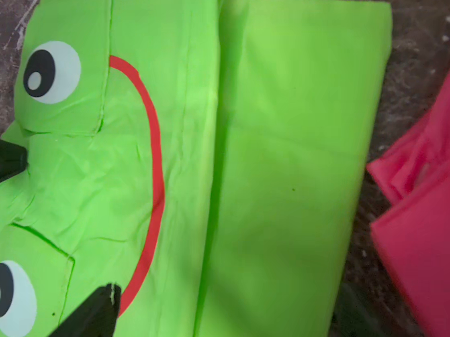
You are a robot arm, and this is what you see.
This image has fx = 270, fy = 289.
Determine if the fabric @ [197, 100] is positioned left of the end effector. Reply YES or NO.

YES.

What is the remaining forward travel for the fingers to reach the fabric @ [197, 100]?

0.060 m forward.

My hand camera: how far up or down to the fabric @ [197, 100] from my aim?

Jog 0.050 m up.

